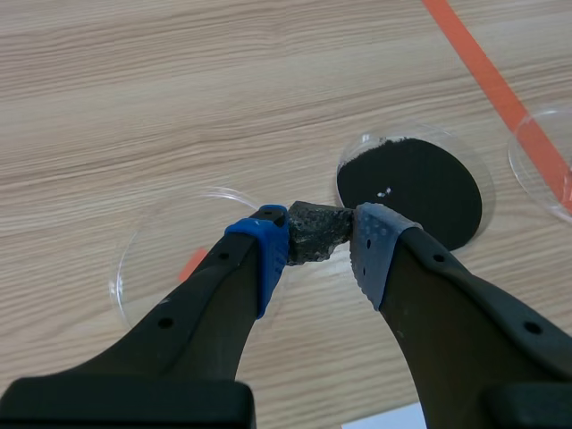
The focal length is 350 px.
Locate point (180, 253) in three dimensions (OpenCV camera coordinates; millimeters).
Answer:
(-61, 18, 198)

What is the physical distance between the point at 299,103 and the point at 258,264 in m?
0.164

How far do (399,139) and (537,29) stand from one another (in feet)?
0.578

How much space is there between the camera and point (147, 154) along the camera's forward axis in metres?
0.230

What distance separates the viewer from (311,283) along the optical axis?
19.0cm

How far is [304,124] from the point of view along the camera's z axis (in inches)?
9.48

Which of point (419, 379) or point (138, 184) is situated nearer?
point (419, 379)

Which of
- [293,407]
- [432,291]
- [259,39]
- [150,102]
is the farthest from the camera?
[259,39]

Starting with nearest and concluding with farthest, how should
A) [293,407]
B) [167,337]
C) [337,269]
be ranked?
[167,337]
[293,407]
[337,269]

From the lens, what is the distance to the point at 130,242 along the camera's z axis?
0.661ft

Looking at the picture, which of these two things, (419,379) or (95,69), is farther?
(95,69)

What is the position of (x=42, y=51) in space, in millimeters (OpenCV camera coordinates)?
(-196, -135, 277)

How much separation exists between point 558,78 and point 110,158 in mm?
327

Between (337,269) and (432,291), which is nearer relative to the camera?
(432,291)

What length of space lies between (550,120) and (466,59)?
7.6cm

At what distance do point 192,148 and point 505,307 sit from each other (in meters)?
0.202

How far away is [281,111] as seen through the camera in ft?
0.809

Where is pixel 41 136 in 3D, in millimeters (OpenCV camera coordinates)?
(-169, -58, 238)

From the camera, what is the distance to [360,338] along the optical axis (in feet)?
0.579

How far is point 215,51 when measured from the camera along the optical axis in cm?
27.6

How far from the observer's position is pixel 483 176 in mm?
220

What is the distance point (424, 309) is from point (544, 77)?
0.259 m

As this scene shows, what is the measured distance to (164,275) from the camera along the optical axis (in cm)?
19.2
